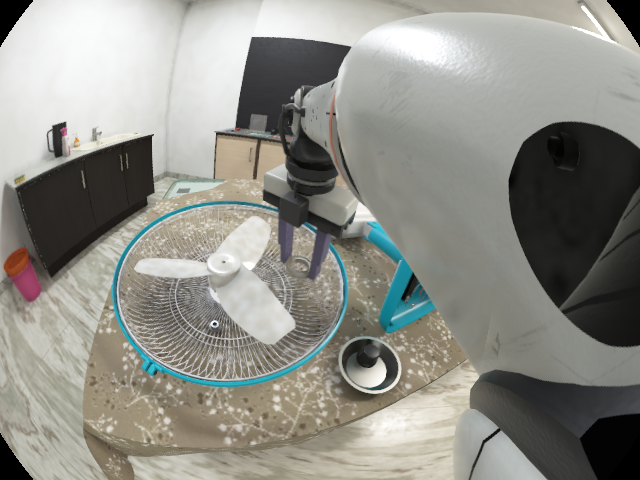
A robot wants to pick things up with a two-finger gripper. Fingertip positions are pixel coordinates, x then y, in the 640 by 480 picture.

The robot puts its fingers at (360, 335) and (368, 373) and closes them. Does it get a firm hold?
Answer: Yes

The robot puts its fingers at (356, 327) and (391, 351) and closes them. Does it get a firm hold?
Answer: No

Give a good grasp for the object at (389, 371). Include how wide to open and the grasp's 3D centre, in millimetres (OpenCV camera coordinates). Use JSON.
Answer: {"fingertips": [[339, 343], [375, 371]], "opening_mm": 88, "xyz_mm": [68, 215, 368]}

